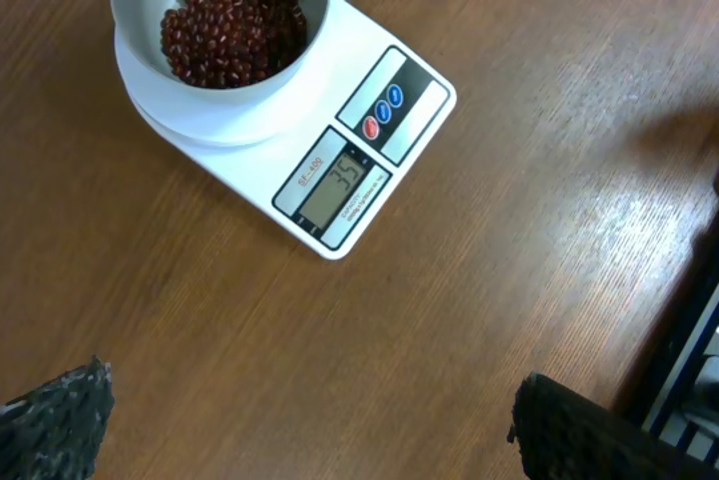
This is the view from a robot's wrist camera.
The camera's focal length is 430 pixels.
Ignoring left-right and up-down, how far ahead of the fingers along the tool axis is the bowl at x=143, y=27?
Approx. 21.7 cm.
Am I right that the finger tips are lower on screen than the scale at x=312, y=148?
Yes.
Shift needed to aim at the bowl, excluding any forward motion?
Translate 10.6 cm to the left and 7.4 cm up.
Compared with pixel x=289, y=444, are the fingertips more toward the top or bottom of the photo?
The fingertips are closer to the top edge than pixel x=289, y=444.
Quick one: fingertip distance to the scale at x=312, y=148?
Estimated at 22.0 cm.
